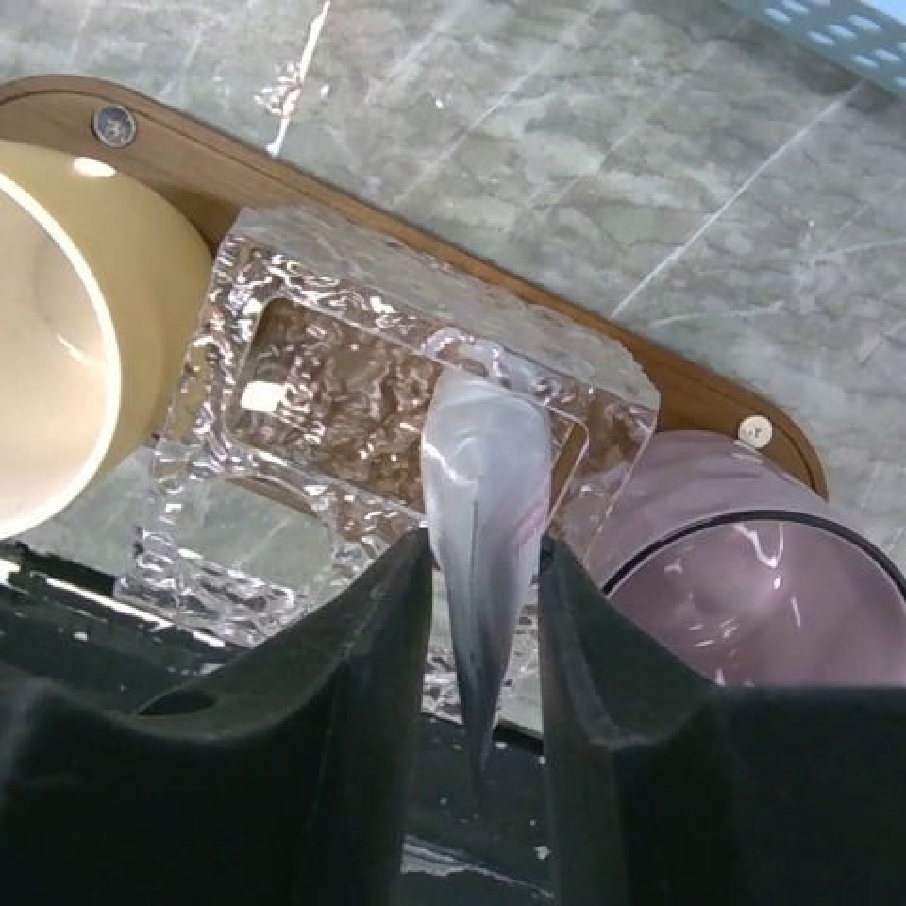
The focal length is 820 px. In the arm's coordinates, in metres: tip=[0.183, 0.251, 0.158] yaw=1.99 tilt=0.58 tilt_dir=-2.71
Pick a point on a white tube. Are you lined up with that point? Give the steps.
White tube: pixel (487, 482)
Going straight down, the gripper lands at: (481, 551)
Error right in the image ≈ 0.002 m
Error up in the image ≈ 0.014 m
Image right, in the arm's axes = (cos(yaw), sin(yaw)) = (cos(1.99), sin(1.99)) = (-0.407, 0.913)
Image up, in the arm's axes = (-sin(yaw), cos(yaw)) = (-0.913, -0.407)
Move = error right × image right + error up × image up = 0.002 × (-0.407, 0.913) + 0.014 × (-0.913, -0.407) = (-0.014, -0.004) m
Goal = tip + move = (0.183, 0.251) + (-0.014, -0.004) = (0.169, 0.247) m
Length of the move = √((-0.014)² + (-0.004)²) = 0.015 m
Lined up (within 0.02 m)? 0.015 < 0.02, so yes
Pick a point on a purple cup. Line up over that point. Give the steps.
Purple cup: pixel (755, 567)
Going straight down, the gripper lands at: (481, 551)
Error right in the image ≈ 0.086 m
Error up in the image ≈ -0.058 m
Image right, in the arm's axes = (cos(yaw), sin(yaw)) = (cos(1.99), sin(1.99)) = (-0.407, 0.913)
Image up, in the arm's axes = (-sin(yaw), cos(yaw)) = (-0.913, -0.407)
Move = error right × image right + error up × image up = 0.086 × (-0.407, 0.913) + (-0.058) × (-0.913, -0.407) = (0.018, 0.102) m
Goal = tip + move = (0.183, 0.251) + (0.018, 0.102) = (0.201, 0.353) m
Length of the move = √(0.018² + 0.102²) = 0.104 m
Lined up already (within 0.02 m)? 0.104 ≥ 0.02, so no
